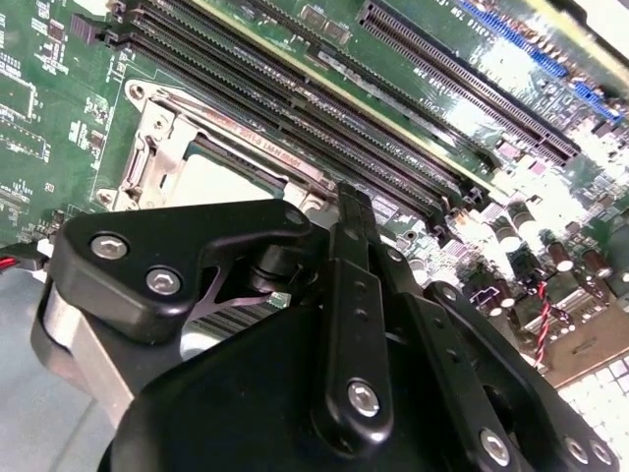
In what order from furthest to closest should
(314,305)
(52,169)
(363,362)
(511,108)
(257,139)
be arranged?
(52,169), (257,139), (511,108), (314,305), (363,362)

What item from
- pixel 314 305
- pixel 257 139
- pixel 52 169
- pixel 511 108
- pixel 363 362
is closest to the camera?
pixel 363 362

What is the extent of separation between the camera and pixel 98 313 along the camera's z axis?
0.229ft

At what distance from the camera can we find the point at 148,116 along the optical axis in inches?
5.86

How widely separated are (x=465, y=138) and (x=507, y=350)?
0.078 m

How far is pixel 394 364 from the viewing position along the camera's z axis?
8.5 centimetres

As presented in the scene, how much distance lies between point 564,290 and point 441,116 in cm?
9.6

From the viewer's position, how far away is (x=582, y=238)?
165 millimetres

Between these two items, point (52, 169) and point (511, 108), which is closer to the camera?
point (511, 108)

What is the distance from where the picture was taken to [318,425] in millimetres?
63

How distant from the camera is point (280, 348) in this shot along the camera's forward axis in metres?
0.075

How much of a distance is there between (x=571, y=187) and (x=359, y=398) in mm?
137

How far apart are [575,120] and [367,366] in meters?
0.125

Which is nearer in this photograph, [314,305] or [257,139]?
[314,305]

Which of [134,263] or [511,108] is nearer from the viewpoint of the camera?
[134,263]

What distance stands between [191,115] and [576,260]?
0.571ft

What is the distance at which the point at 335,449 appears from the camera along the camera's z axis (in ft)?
0.201

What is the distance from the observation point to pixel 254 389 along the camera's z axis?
64 millimetres

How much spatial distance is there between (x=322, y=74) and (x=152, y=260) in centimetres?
9.2

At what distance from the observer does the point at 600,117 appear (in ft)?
0.447

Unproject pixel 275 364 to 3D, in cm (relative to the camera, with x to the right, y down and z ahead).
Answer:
(-0.7, 2.4, 7.1)

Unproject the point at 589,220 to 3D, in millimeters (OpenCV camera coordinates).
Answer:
(115, -5, 160)

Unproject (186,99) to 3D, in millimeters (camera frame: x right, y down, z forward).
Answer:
(-48, -51, 146)
